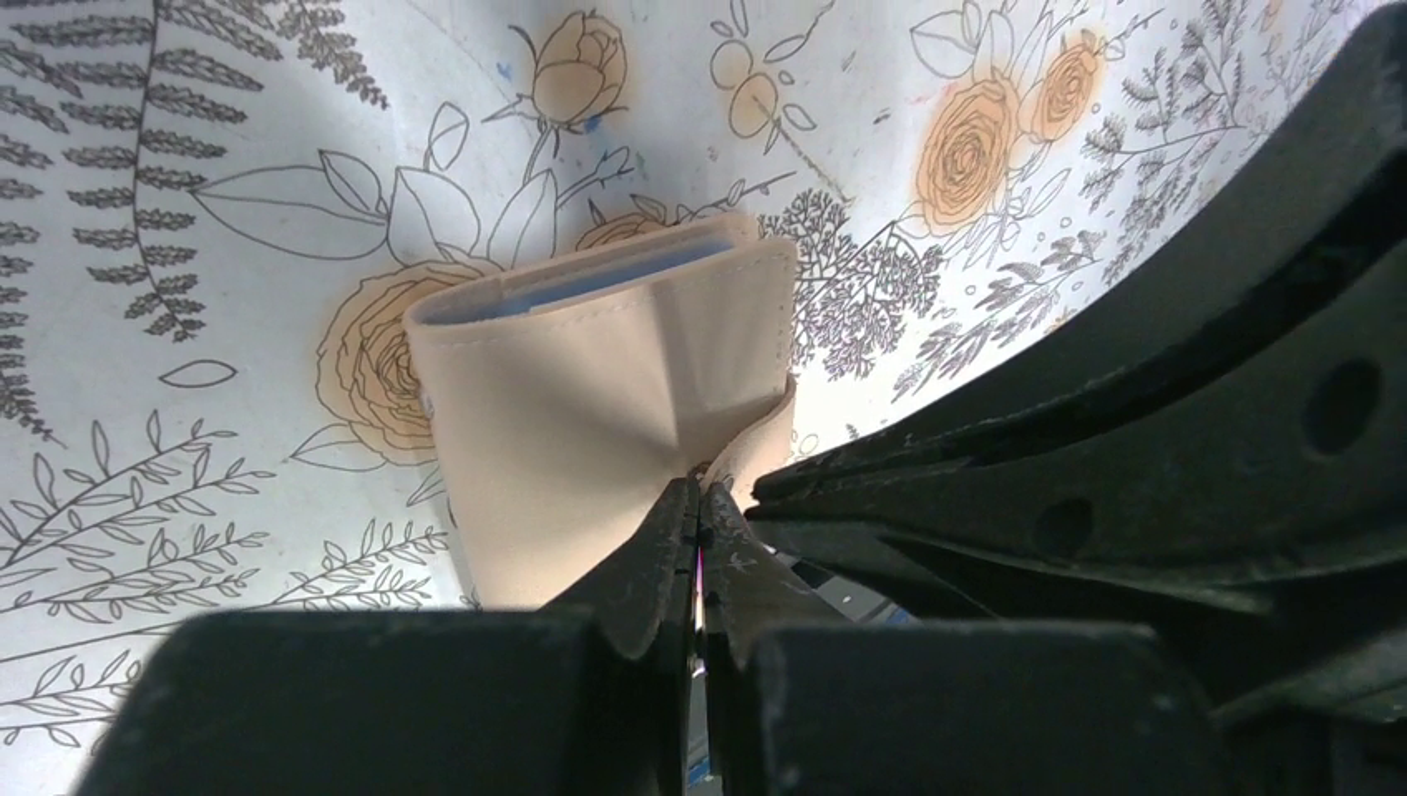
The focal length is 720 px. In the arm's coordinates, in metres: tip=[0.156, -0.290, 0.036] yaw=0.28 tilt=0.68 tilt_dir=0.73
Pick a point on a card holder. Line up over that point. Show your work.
Card holder: pixel (603, 357)
Where the gripper would land: (628, 432)
Error right in the image ~ -0.015 m
Error up in the image ~ 0.037 m
Image right, in the arm's axes = (cos(yaw), sin(yaw)) = (cos(0.28), sin(0.28)) = (0.961, 0.276)
Image up, in the arm's axes = (-sin(yaw), cos(yaw)) = (-0.276, 0.961)
Move = error right * image right + error up * image up = -0.015 * (0.961, 0.276) + 0.037 * (-0.276, 0.961) = (-0.025, 0.031) m
New position = tip + move = (0.156, -0.290) + (-0.025, 0.031) = (0.131, -0.259) m
Distance to move = sqrt((-0.025)**2 + 0.031**2) = 0.040 m
Already lined up (within 0.02 m)? 0.040 >= 0.02, so no
